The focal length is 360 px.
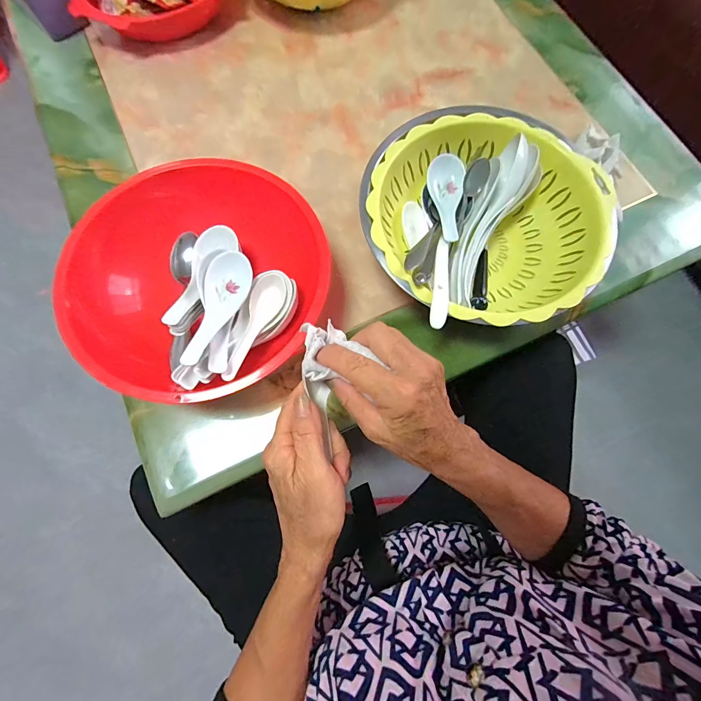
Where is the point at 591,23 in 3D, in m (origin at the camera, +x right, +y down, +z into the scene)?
(0.677, -0.920, 1.008)

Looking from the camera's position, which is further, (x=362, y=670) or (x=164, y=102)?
(x=164, y=102)

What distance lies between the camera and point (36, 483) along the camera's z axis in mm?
808

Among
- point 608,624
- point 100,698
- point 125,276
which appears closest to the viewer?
point 608,624

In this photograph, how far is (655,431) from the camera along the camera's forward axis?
3.543 ft

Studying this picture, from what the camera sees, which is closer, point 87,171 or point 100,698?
point 87,171

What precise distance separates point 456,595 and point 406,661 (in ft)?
0.259

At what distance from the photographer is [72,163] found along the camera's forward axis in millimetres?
463

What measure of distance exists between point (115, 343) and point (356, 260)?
0.869 feet

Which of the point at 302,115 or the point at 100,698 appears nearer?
the point at 302,115

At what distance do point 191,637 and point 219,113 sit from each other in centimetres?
106.0

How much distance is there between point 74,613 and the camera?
804mm

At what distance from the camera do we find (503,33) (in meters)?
0.538

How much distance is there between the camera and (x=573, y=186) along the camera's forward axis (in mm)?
396

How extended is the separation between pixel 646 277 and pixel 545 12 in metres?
0.461

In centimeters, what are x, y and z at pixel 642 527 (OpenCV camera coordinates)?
(96.8, 58.8, 118.7)

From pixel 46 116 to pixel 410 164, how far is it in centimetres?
50.1

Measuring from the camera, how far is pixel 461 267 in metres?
0.380

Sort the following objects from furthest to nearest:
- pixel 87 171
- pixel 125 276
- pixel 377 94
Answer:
pixel 377 94 > pixel 87 171 > pixel 125 276

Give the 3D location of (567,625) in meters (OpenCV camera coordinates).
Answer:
(0.142, 0.180, 0.235)

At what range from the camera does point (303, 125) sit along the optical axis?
1.597 feet

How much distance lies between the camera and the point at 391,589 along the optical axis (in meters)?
0.309

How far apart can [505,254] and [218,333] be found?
33.8cm
